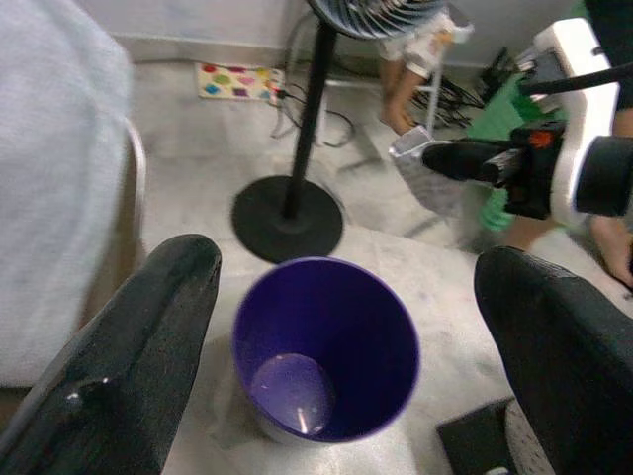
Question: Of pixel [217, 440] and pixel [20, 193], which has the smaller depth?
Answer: Should be pixel [20, 193].

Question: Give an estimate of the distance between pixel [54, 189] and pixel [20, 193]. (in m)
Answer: It's about 0.015 m.

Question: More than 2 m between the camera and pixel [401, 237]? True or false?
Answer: False.

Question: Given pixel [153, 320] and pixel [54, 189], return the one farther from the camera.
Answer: Pixel [54, 189] is further.

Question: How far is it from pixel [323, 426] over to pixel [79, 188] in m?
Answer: roughly 0.725 m

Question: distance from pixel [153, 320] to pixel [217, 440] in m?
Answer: 0.776 m or so.

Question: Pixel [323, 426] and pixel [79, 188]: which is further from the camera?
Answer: Looks like pixel [323, 426].

